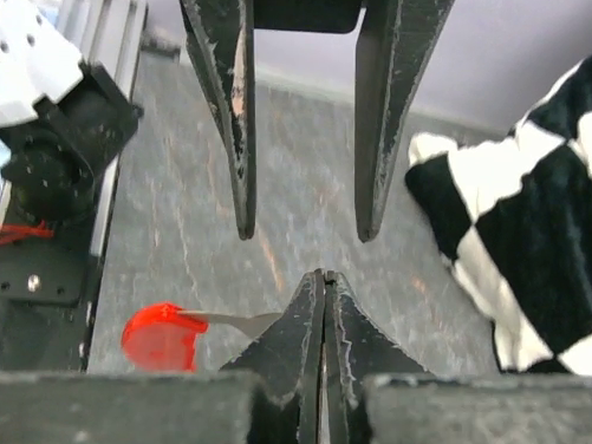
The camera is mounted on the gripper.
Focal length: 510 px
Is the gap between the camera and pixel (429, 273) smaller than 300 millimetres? No
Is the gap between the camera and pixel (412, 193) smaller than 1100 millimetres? Yes
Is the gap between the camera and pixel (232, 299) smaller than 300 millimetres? No
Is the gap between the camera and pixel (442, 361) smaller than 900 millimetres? Yes
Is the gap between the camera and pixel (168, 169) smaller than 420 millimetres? No
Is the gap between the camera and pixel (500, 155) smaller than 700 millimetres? Yes
